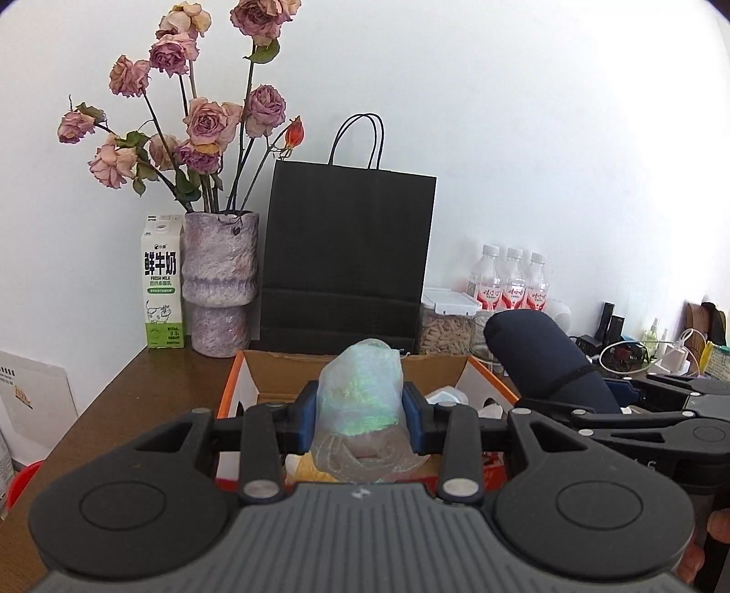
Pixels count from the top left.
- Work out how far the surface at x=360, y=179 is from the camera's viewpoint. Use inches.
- 19.5 in
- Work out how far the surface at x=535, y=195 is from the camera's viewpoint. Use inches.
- 25.0 in
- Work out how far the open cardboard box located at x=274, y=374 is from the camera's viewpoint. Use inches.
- 17.2 in
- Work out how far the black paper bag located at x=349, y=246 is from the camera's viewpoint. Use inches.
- 20.4 in
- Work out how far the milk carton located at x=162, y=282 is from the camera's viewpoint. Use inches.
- 19.9 in
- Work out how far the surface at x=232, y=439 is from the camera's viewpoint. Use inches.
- 3.6 in
